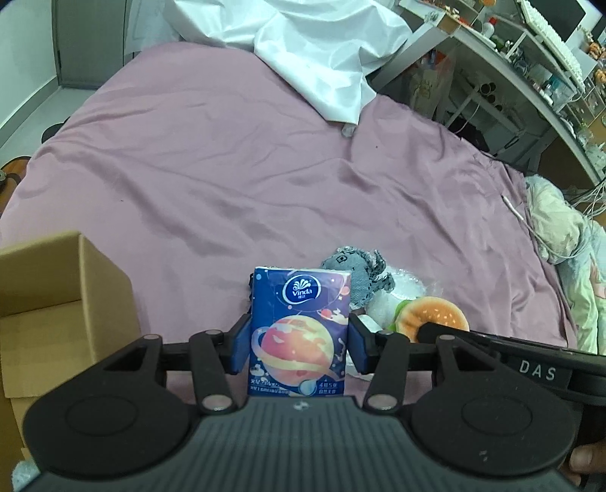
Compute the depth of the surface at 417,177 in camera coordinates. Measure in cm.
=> 36.7 cm
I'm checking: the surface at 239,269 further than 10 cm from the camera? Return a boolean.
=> True
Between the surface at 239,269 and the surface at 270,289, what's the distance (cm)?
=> 10.0 cm
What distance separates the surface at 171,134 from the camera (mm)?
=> 277 mm
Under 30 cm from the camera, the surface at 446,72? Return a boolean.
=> False
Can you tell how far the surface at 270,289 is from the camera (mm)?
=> 136 mm
